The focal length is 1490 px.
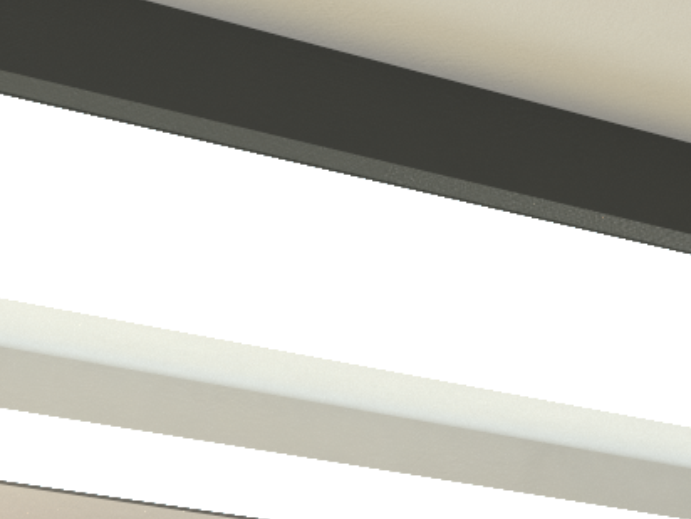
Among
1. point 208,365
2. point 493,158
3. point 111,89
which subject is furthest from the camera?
point 208,365

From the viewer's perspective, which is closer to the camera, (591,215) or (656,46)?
(656,46)

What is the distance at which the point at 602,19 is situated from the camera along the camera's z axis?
3.09 metres

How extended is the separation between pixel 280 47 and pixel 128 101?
1.21 ft

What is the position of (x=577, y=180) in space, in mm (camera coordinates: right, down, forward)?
(544, -185, 3447)

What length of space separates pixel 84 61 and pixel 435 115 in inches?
30.8

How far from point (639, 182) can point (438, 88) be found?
54 cm

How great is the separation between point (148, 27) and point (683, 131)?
1.29 meters

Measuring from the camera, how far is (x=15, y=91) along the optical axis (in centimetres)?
317

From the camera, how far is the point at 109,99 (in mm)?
3158

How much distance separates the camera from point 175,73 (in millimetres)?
3204

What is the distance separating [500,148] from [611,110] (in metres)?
0.29

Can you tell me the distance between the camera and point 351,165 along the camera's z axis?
334 cm

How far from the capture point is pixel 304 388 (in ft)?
19.6

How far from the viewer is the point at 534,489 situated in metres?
6.34

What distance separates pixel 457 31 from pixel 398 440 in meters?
3.25

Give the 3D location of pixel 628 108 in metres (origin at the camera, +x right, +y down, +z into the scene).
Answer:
(0.66, -0.36, 3.45)

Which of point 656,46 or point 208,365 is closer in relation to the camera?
point 656,46

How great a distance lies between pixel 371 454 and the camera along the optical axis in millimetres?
6154

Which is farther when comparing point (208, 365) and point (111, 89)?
point (208, 365)

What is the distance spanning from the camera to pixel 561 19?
311 centimetres

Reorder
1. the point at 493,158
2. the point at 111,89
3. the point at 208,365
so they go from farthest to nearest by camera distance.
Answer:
the point at 208,365 → the point at 493,158 → the point at 111,89

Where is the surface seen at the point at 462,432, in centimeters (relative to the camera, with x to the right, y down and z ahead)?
(50, 73, 631)
